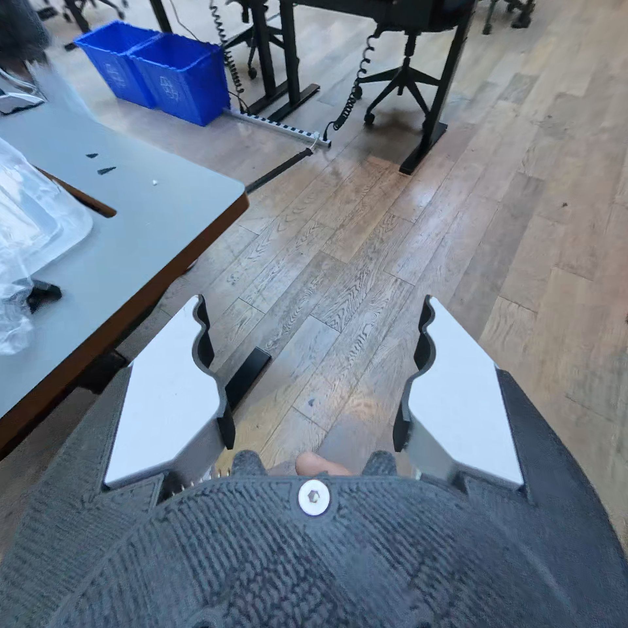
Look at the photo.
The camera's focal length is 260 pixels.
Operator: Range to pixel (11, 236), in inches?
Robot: 14.4in.
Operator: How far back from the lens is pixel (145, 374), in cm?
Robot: 8.1cm, roughly.
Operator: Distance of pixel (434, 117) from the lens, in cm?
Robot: Approximately 151.1cm.
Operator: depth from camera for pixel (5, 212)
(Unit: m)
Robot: That's 0.432m.
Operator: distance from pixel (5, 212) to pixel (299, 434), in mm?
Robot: Estimated: 928mm.
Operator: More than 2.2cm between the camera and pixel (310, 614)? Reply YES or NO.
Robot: YES
